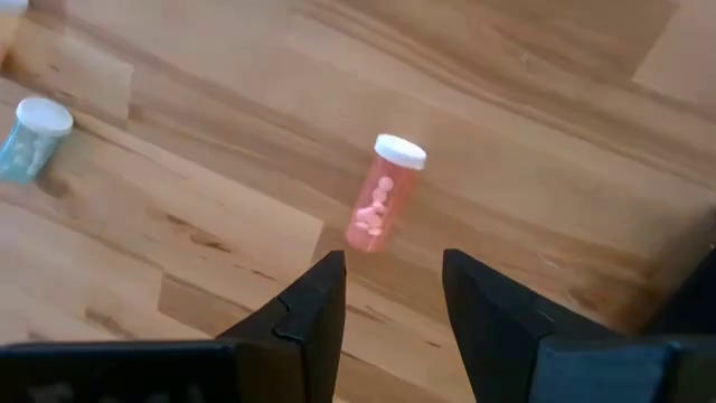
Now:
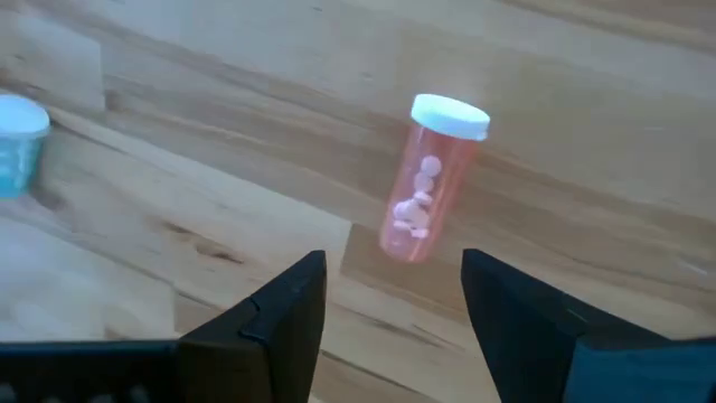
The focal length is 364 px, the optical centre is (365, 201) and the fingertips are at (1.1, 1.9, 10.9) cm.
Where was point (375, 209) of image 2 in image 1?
[343, 212]
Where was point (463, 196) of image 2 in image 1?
[406, 206]
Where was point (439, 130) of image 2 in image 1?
[392, 160]
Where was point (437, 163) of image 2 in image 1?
[391, 183]
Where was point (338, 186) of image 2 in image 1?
[316, 194]
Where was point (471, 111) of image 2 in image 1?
[415, 149]
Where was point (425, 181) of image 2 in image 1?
[381, 195]
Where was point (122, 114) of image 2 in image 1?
[143, 124]
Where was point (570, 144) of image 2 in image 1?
[478, 178]
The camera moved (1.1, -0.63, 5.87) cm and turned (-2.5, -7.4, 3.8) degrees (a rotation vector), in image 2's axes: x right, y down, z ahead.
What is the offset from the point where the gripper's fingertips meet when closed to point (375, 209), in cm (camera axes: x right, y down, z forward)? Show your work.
Same point in image 1: (343, 212)
Lens distortion: small
Corrected for the turn = (343, 212) rotated by (2.5, 7.4, -3.8) degrees = (390, 196)
Parallax in x = 390 - 375 = 15 px
Pixels from centre = 390 - 365 = 25 px
Depth = (focal length * move right - pixels from centre * move ahead) / parallax = (364 * 1.1 - 25 * 5.87) / 15 = (400.4 - 146.75) / 15 = 253.65 / 15 = 16.9 cm
Right of the camera = (x - centre x) * depth / focal length = (375 - 365) * 16.9 / 364 = 0.5 cm
Down from the camera = (y - centre y) * depth / focal length = (209 - 201) * 16.9 / 364 = 0.4 cm
Offset = (right, down, depth) - fingertips = (0.5, 0.4, 16.9) - (1.1, 1.9, 10.9) = (-0.6, -1.5, 6.0) cm
Between the fingers? no
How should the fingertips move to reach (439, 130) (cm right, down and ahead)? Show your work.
Same point in image 1: (392, 160)
Lens distortion: small
Corrected for the turn = (392, 160) rotated by (2.5, 7.4, -3.8) degrees = (437, 140)
Parallax in y = 140 - 130 = 10 px
Pixels from centre = 140 - 201 = -61 px
Depth = (focal length * move down - pixels from centre * move ahead) / parallax = (364 * (-0.63) - (-61) * 5.87) / 10 = (-229.32 - (-358.07)) / 10 = 128.75 / 10 = 12.9 cm
Right of the camera = (x - centre x) * depth / focal length = (439 - 365) * 12.9 / 364 = 2.6 cm
Down from the camera = (y - centre y) * depth / focal length = (130 - 201) * 12.9 / 364 = -2.5 cm
Offset = (right, down, depth) - fingertips = (2.6, -2.5, 12.9) - (1.1, 1.9, 10.9) = (1.5, -4.4, 2.0) cm
Between the fingers? no
